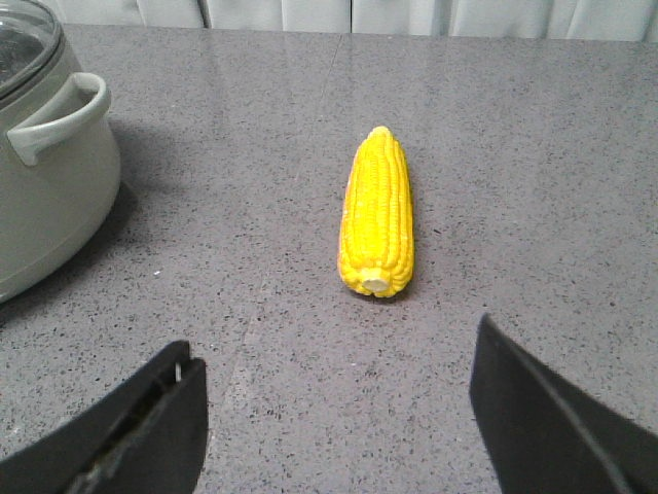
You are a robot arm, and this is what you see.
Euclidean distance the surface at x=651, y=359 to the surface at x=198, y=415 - 0.30 m.
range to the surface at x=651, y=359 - 0.31 m.
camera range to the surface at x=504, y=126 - 0.50 m.
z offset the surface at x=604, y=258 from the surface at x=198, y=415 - 0.26 m.
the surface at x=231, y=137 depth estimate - 0.50 m.
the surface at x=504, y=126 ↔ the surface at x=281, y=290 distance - 0.29 m.
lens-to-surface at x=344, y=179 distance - 0.45 m.
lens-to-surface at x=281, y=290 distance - 0.36 m.
